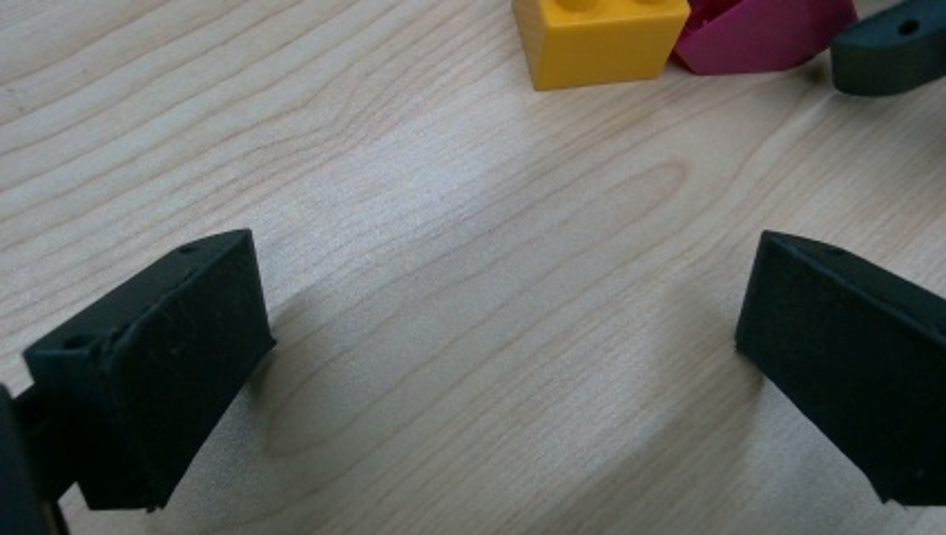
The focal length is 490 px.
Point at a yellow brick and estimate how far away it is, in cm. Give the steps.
Pixel: (596, 41)
Edges: (525, 45), (672, 45)
Span in the image = 672 - 525 = 147 px
Real span: about 3.3 cm
Depth = focal length * real span / span in the image = 490 * 3.3 / 147 = 11.0 cm
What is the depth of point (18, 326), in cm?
9.4
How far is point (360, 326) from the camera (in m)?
0.096
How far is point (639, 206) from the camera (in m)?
0.107
